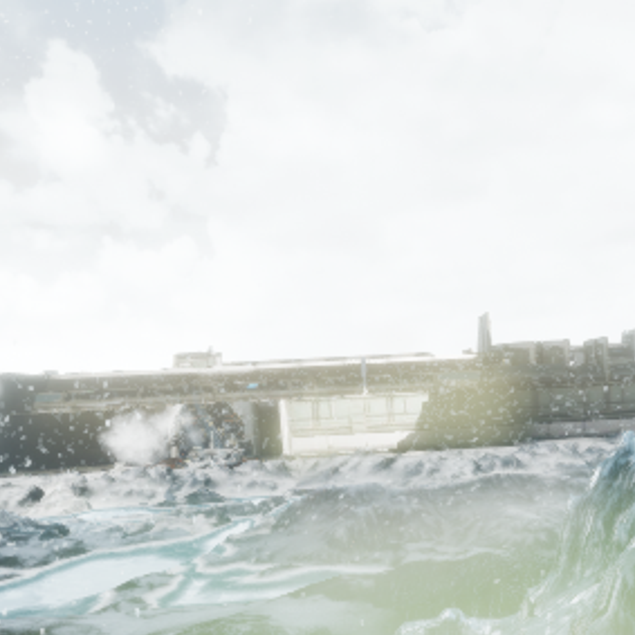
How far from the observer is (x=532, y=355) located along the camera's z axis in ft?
119

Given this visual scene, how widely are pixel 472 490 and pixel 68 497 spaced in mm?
17651

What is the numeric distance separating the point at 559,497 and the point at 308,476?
555 inches

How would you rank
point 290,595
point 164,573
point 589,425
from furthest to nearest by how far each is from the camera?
1. point 589,425
2. point 164,573
3. point 290,595

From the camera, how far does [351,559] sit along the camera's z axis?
16510 millimetres

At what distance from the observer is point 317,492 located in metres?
20.0

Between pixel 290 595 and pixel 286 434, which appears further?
pixel 286 434

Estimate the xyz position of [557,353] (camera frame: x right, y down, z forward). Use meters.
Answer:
(12.47, 2.03, 36.20)

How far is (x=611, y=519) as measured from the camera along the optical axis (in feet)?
23.6

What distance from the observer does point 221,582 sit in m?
16.1

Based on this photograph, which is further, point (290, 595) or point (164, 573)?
point (164, 573)

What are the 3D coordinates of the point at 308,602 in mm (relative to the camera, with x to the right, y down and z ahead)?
(-162, 5059, 12024)

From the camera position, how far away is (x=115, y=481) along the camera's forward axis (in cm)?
3060

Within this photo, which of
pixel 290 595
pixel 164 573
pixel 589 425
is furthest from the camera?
pixel 589 425

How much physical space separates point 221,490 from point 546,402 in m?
16.1

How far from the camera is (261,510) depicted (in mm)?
24786

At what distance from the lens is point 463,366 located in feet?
121

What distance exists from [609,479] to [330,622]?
545 cm

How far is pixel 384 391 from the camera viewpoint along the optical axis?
3499cm

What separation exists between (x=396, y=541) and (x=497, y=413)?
736 inches

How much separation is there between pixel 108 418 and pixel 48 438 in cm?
299

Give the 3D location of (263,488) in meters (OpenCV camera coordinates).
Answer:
(-2.17, 7.30, 29.64)
